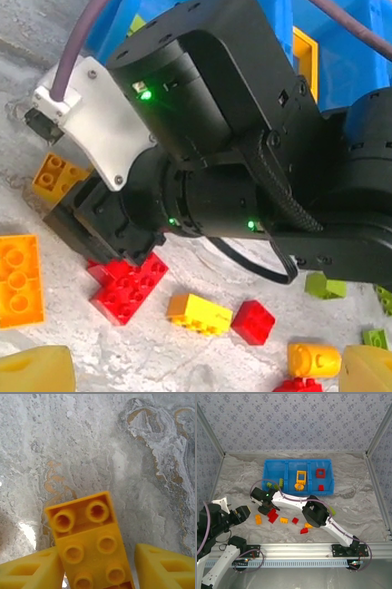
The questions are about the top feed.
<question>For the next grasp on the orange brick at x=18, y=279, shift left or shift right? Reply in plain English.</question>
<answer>For alignment with the orange brick at x=18, y=279, the direction of travel is left.</answer>
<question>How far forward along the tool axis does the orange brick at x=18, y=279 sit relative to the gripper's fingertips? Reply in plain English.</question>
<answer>In the pointing direction, the distance still to close between the jaws and the orange brick at x=18, y=279 is 18.4 centimeters.</answer>
